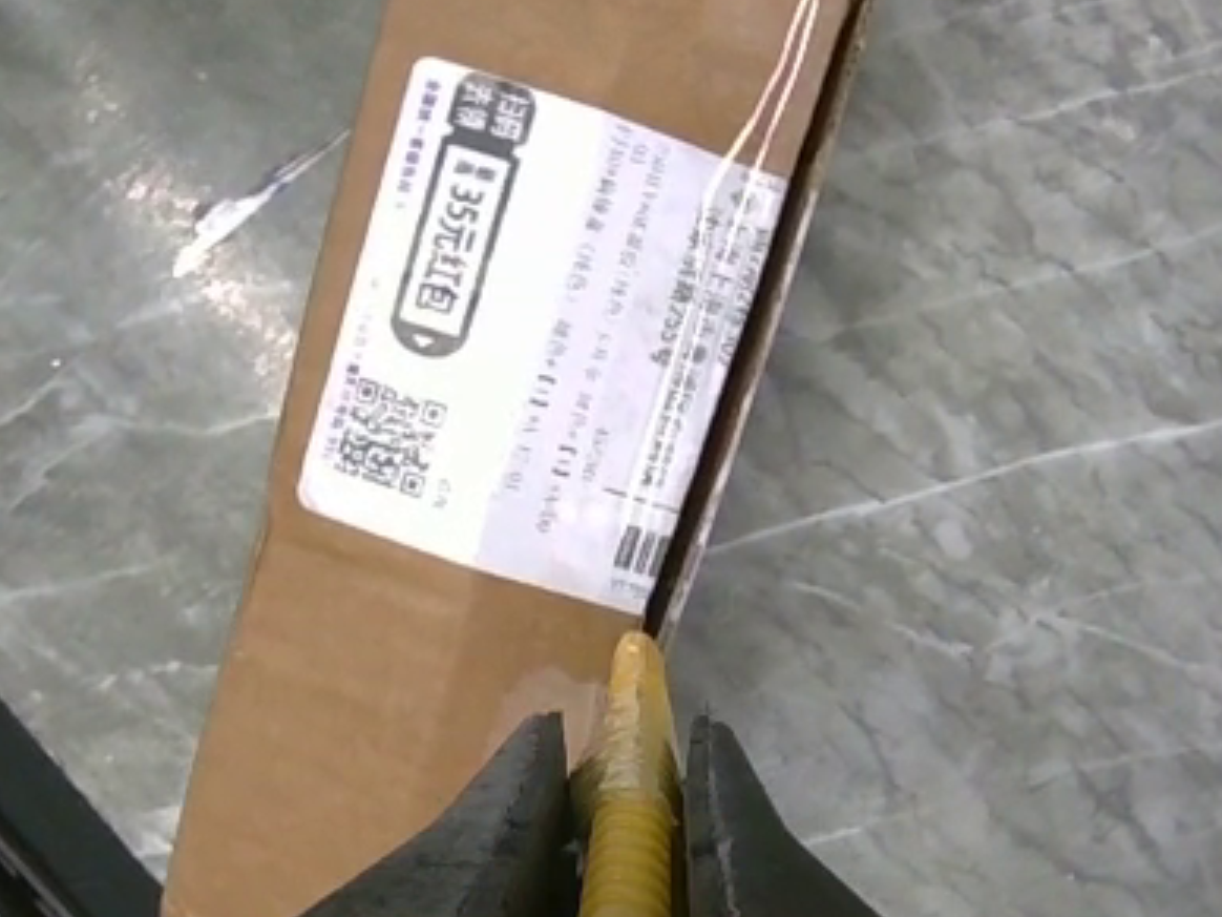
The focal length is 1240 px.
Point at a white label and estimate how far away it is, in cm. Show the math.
Pixel: (536, 322)
Endpoints: (456, 562), (606, 111)
Size in the image = √((606 − 456)² + (562 − 111)²) = 475 px
Physical size ≈ 7.6 cm
Depth = focal length × physical size ÷ size in the image = 1240 × 7.6 ÷ 475 = 19.8 cm
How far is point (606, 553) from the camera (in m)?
0.208
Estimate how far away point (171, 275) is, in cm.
27.6
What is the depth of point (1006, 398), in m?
0.278
